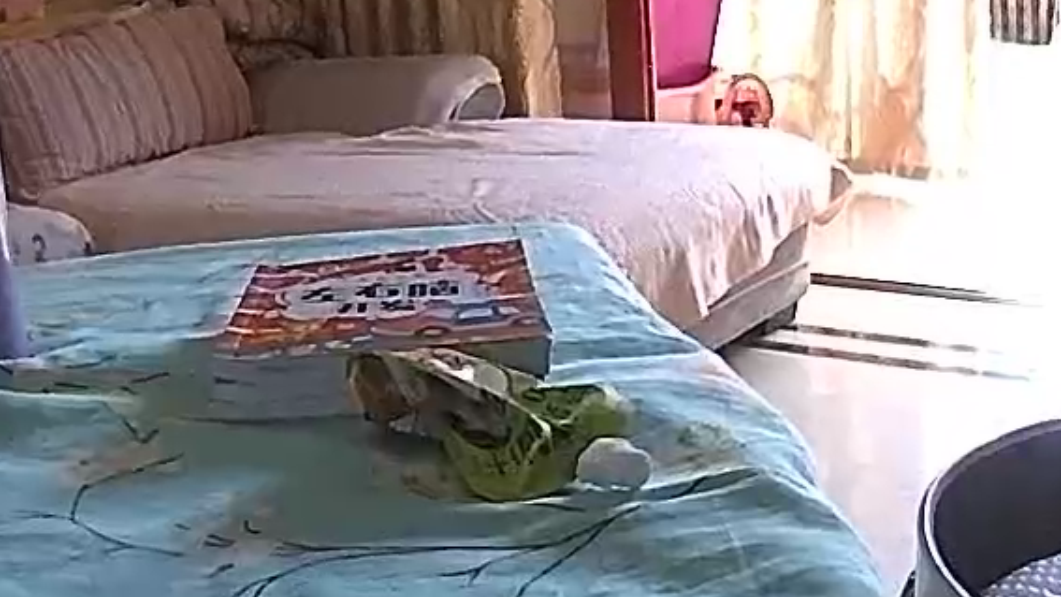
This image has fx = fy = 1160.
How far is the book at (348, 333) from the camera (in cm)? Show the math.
True span ≈ 16.3 cm
Opposite edges: (210, 349), (543, 311)
Span in the image = √((543 - 210)² + (349 - 311)²) = 335 px
Depth = focal length · true span / span in the image = 1160 · 16.3 / 335 = 56.4 cm
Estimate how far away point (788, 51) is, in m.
3.853
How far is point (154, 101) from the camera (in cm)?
244.4
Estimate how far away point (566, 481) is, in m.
0.432
